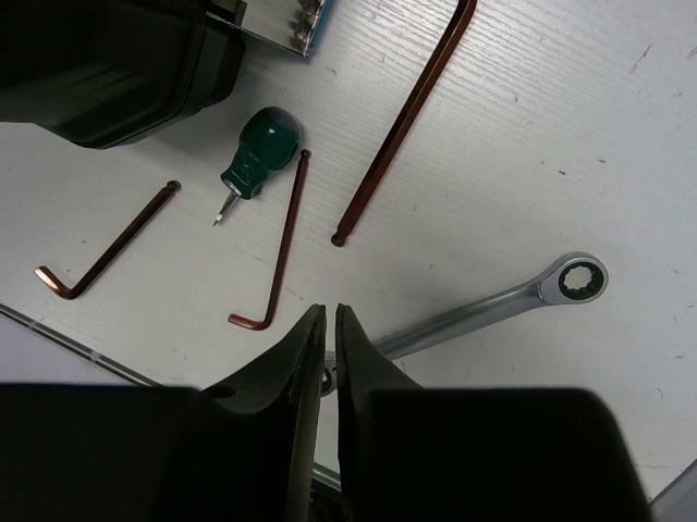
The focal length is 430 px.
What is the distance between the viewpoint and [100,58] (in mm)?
139

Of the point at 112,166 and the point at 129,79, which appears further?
the point at 112,166

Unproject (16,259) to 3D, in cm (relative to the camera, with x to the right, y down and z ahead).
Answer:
(-28.4, -0.7, 36.0)

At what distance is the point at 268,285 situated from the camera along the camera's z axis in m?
0.32

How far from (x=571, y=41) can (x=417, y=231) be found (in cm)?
13.7

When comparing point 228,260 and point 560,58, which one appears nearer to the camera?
point 560,58

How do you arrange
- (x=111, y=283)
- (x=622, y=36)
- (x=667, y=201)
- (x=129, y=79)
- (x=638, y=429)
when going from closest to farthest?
(x=129, y=79)
(x=622, y=36)
(x=667, y=201)
(x=638, y=429)
(x=111, y=283)

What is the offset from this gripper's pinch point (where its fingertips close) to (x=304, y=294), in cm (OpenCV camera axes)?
(-2.7, 0.3, 16.9)

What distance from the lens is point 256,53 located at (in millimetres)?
265

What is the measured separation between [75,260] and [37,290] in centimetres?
5.6

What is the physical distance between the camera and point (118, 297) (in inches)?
13.91

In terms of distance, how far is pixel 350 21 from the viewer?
0.817 feet

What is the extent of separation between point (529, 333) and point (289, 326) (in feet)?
0.58

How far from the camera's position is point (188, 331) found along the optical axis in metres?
0.35

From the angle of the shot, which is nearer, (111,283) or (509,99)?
(509,99)

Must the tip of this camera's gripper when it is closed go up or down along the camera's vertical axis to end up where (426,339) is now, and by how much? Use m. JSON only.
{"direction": "down", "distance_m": 0.035}

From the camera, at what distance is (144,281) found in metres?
0.34

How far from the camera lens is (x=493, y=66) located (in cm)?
24.3

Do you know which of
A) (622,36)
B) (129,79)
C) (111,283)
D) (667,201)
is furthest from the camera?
(111,283)

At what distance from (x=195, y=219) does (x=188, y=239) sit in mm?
18

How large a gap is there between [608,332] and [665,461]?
4.59 inches

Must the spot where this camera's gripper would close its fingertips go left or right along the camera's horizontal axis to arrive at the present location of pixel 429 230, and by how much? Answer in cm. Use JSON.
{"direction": "right", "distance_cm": 6.0}

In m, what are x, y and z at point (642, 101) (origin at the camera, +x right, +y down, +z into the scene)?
(0.163, -0.093, 0.235)

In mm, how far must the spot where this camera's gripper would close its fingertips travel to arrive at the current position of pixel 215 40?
127

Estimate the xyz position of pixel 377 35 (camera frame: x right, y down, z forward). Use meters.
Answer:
(0.017, -0.137, 0.249)

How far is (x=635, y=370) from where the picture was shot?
288 mm

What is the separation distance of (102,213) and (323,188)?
179 millimetres
